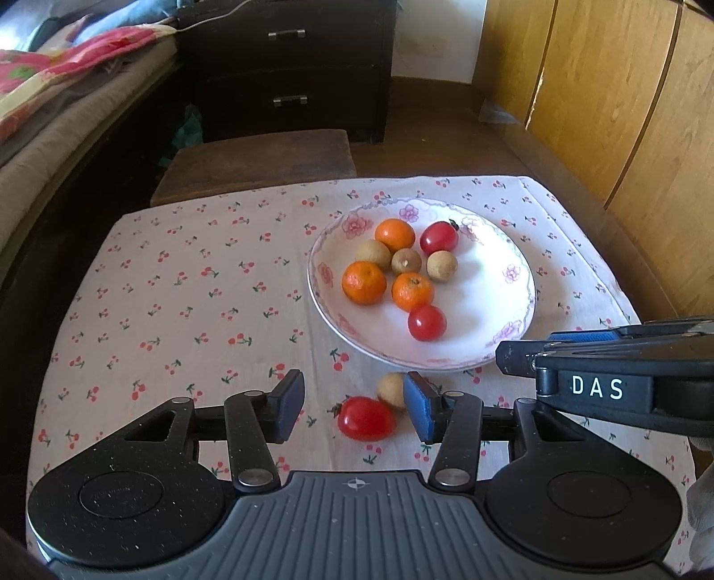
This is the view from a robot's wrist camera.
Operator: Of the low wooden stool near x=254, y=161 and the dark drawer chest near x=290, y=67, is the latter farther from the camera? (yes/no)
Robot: Yes
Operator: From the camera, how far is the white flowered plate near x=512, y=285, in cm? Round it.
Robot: 26 centimetres
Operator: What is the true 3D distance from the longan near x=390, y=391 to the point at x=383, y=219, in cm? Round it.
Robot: 17 centimetres
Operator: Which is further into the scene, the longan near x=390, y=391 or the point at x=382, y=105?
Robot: The point at x=382, y=105
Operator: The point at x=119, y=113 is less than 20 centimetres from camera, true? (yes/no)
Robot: No
